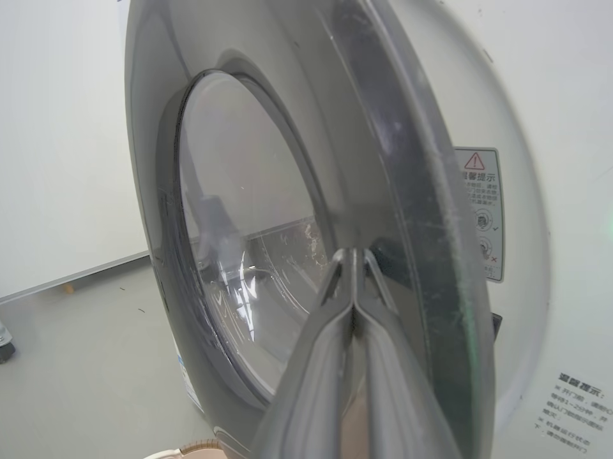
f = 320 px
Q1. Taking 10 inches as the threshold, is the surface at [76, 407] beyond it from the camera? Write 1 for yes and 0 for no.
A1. 1

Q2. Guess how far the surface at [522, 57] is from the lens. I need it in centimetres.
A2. 14.2 centimetres

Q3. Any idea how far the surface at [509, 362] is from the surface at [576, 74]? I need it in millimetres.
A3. 159 millimetres

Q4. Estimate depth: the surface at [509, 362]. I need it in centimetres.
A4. 17.6 centimetres

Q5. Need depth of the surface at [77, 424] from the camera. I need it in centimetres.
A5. 60.4 centimetres

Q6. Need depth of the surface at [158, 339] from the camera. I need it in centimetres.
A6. 83.8 centimetres

